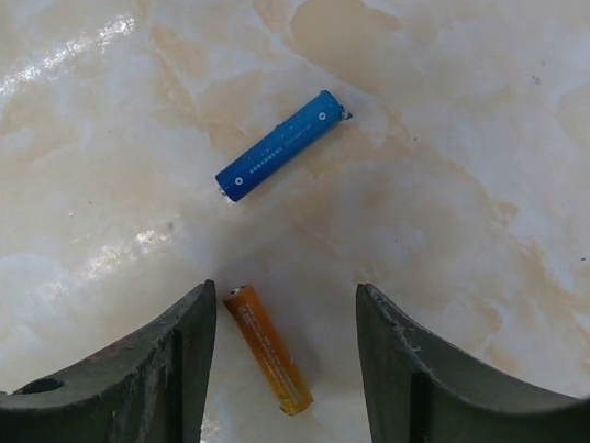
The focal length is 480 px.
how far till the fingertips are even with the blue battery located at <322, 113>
35 mm.
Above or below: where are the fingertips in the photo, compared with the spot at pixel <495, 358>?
Above.
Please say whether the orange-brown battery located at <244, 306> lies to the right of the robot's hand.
No.
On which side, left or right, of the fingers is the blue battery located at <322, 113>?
Right.
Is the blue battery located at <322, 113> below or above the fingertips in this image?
Above.
